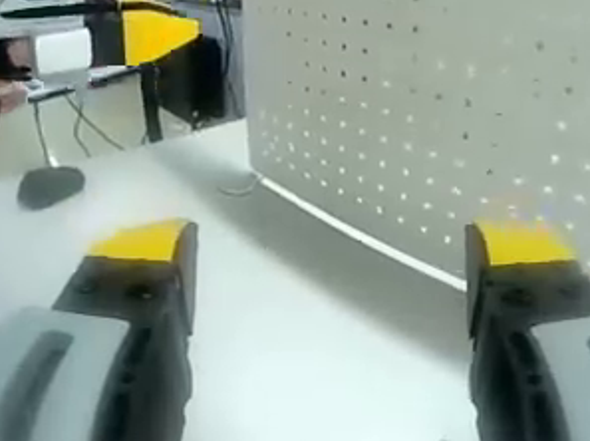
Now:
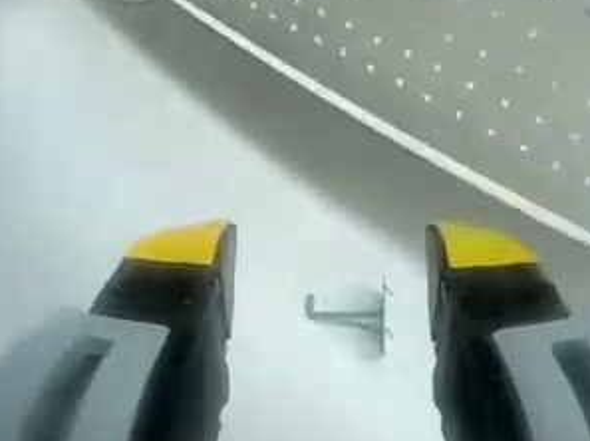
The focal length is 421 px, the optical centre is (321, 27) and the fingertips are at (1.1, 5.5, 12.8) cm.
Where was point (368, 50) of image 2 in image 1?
[449, 200]
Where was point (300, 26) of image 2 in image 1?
[387, 187]
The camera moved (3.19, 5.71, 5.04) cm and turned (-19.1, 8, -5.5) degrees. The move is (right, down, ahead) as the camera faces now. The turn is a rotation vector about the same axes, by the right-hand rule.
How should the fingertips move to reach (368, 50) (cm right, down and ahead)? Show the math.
Match in image 1: (449, 200)
Lens distortion: too large to triangulate
Depth ~ 30.8 cm
Right of the camera = (x - centre x) * depth / focal length = (368 - 321) * 30.8 / 421 = 3.4 cm
Down from the camera = (y - centre y) * depth / focal length = (50 - 27) * 30.8 / 421 = 1.7 cm
Offset = (right, down, depth) - fingertips = (3.4, 1.7, 30.8) - (1.1, 5.5, 12.8) = (2.3, -3.8, 18.0) cm
Is that point where the fingertips would close? no
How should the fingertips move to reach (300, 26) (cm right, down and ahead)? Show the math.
Match in image 1: (387, 187)
Lens distortion: too large to triangulate
Depth ~ 34.7 cm
Right of the camera = (x - centre x) * depth / focal length = (300 - 321) * 34.7 / 421 = -1.7 cm
Down from the camera = (y - centre y) * depth / focal length = (26 - 27) * 34.7 / 421 = -0.1 cm
Offset = (right, down, depth) - fingertips = (-1.7, -0.1, 34.7) - (1.1, 5.5, 12.8) = (-2.8, -5.6, 21.9) cm
Is that point where the fingertips would close? no
